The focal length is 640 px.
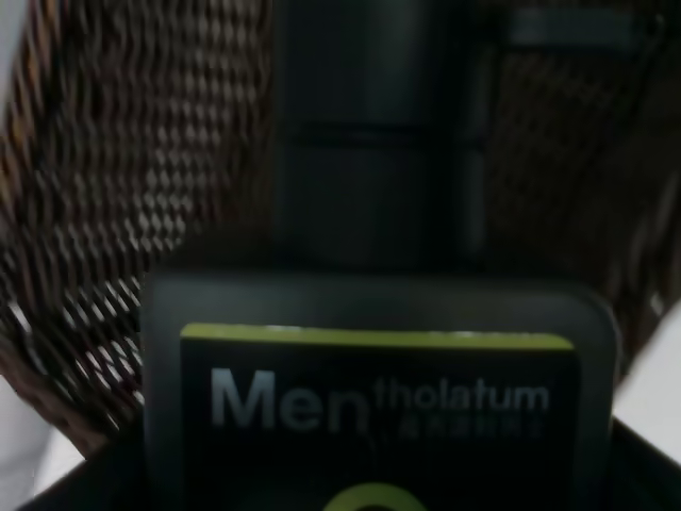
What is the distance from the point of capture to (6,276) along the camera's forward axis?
23.1 centimetres

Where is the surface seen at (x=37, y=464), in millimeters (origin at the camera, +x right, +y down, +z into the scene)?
(-178, 119, 377)

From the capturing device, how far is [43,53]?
200 mm

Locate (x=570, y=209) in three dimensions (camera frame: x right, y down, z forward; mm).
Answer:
(80, -18, 231)

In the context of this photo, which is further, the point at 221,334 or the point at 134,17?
the point at 134,17

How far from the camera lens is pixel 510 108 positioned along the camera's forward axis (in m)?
0.23

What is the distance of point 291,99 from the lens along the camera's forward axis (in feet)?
0.28

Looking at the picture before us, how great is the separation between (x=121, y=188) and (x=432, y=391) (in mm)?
202

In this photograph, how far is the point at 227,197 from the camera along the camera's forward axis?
0.29 m

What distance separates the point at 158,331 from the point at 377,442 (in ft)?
0.10

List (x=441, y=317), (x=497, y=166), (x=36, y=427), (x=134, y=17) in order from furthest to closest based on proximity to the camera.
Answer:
(x=36, y=427) > (x=497, y=166) > (x=134, y=17) > (x=441, y=317)

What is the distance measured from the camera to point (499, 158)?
238 millimetres

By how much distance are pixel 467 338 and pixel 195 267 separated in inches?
1.40

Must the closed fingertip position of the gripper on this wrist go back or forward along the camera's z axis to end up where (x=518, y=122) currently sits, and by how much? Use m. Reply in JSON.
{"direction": "forward", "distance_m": 0.110}

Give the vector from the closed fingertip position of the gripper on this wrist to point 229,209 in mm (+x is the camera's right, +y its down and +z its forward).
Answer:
(-56, -53, 166)

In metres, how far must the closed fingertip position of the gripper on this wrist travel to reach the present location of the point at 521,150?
0.14

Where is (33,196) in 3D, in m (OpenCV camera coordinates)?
(-0.108, -0.022, 0.226)

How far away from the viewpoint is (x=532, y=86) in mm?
230

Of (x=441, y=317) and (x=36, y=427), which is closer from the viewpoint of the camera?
(x=441, y=317)

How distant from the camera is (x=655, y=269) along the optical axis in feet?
0.46

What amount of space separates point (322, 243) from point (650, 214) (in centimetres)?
8.6

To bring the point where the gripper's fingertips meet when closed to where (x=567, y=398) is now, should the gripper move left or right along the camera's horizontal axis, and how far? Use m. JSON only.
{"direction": "right", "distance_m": 0.024}

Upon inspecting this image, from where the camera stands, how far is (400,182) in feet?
0.27

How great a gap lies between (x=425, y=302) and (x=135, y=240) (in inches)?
8.30

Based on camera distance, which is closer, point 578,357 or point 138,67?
point 578,357

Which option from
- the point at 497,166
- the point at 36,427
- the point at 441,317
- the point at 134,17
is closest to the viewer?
the point at 441,317
